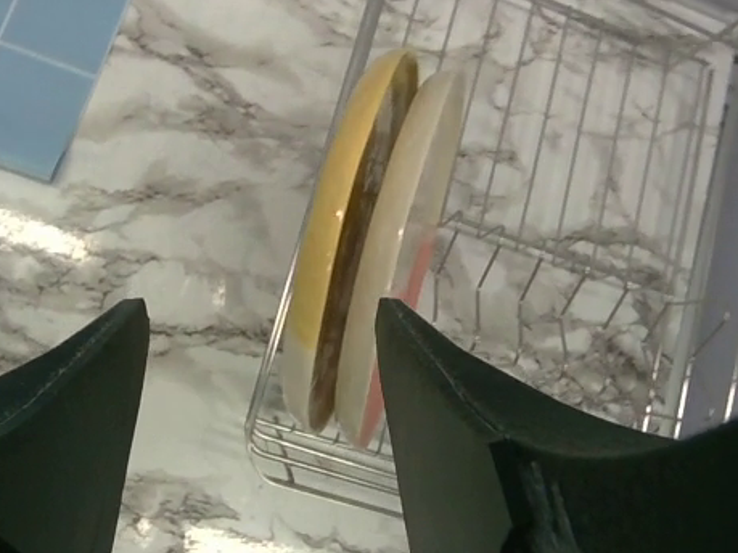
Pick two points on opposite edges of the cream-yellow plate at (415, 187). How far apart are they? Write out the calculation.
Real size ≈ 17.1 cm
Opposite edges: (348, 438), (444, 71)
Size in pixels = √((444 - 348)² + (438 - 71)²) = 379 px
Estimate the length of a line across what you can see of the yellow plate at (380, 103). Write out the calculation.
Real size ≈ 16.8 cm
Opposite edges: (293, 415), (388, 53)
Size in pixels = √((388 - 293)² + (415 - 53)²) = 374 px
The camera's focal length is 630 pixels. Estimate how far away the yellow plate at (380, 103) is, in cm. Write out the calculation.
Depth = focal length · real size / size in pixels = 630 · 16.8 / 374 = 28.3 cm
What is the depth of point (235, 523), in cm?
42.0
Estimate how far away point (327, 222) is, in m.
0.248
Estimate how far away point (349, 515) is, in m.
0.433
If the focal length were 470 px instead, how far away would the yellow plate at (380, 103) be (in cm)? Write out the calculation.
Depth = focal length · real size / size in pixels = 470 · 16.8 / 374 = 21.1 cm
